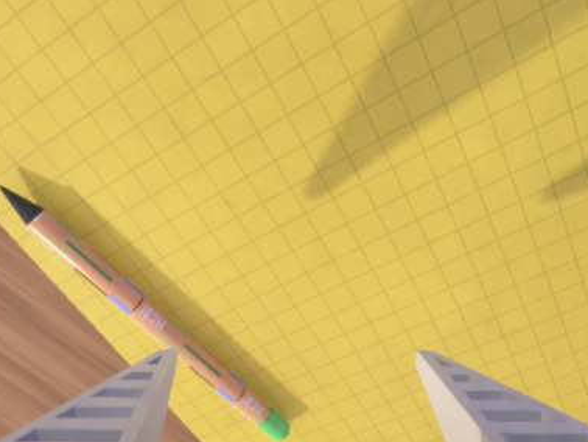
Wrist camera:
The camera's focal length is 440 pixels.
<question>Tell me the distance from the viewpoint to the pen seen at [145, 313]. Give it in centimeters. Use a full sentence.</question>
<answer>From the viewpoint of this photo, the pen seen at [145, 313] is 15.5 cm away.</answer>
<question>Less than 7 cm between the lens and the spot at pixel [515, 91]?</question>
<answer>No.</answer>
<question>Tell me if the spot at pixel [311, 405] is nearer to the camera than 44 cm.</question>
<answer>Yes.</answer>
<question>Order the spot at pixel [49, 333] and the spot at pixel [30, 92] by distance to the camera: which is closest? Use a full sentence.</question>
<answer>Of the spot at pixel [49, 333] and the spot at pixel [30, 92], the shallower in depth is the spot at pixel [30, 92].</answer>
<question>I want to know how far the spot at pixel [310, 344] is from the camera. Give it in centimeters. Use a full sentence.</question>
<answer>The spot at pixel [310, 344] lies at roughly 17.5 cm from the camera.</answer>
